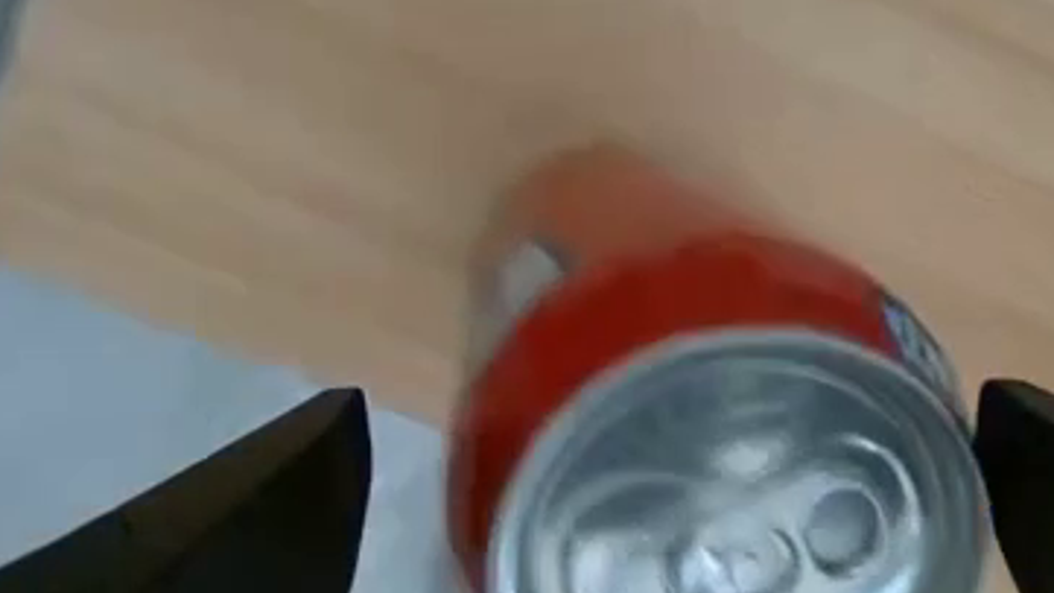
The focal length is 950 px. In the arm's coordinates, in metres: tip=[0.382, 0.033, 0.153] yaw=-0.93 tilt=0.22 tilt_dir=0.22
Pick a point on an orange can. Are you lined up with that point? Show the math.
Orange can: pixel (713, 500)
Going straight down, the gripper lands at: (672, 445)
Gap right in the image ≈ 0.003 m
Gap up in the image ≈ -0.004 m
Image right, in the arm's axes = (cos(yaw), sin(yaw)) = (cos(-0.93), sin(-0.93)) = (0.598, -0.802)
Image up, in the arm's axes = (-sin(yaw), cos(yaw)) = (0.802, 0.598)
Move = gap right × image right + gap up × image up = 0.003 × (0.598, -0.802) + (-0.004) × (0.802, 0.598) = (-0.001, -0.005) m
Target = tip + move = (0.382, 0.033) + (-0.001, -0.005) = (0.381, 0.028) m
Distance to move = √((-0.001)² + (-0.005)²) = 0.005 m
Lined up (within 0.02 m)? 0.005 < 0.02, so yes
